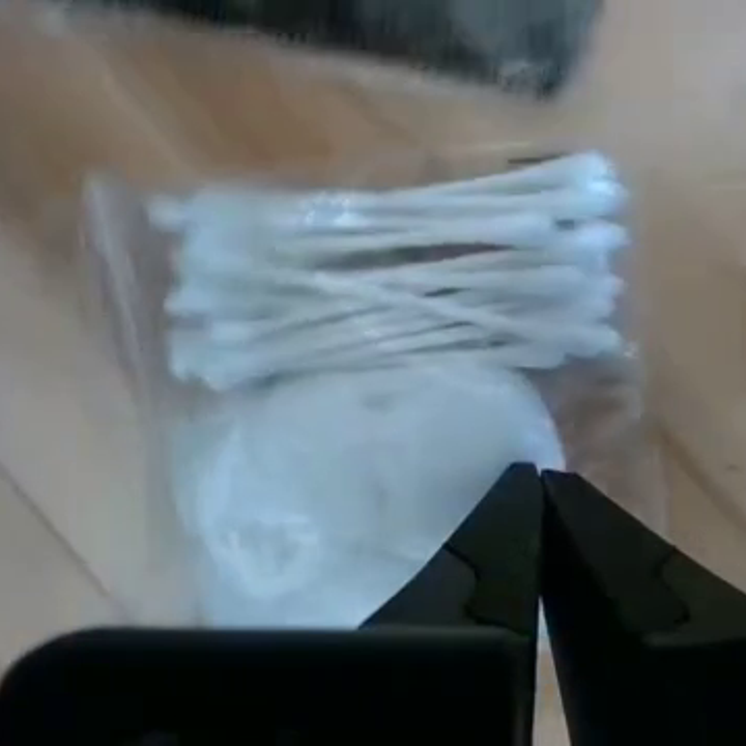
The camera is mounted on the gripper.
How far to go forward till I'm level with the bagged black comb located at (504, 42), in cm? 2.5 centimetres
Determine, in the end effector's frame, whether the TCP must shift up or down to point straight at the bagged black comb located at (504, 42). up
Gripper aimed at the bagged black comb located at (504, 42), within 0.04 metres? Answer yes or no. no
